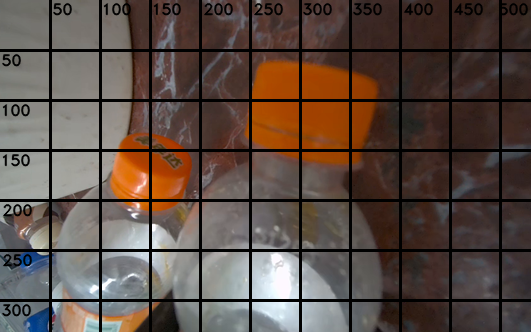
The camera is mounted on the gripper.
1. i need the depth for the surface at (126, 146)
Roughly 0.083 metres
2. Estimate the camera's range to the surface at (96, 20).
Roughly 0.110 metres
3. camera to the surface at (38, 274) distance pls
Roughly 0.237 metres
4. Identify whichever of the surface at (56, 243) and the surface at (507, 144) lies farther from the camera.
The surface at (56, 243)
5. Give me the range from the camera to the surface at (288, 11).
Roughly 0.084 metres
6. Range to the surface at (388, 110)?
Roughly 0.075 metres
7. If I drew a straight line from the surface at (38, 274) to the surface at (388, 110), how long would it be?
Roughly 0.381 metres
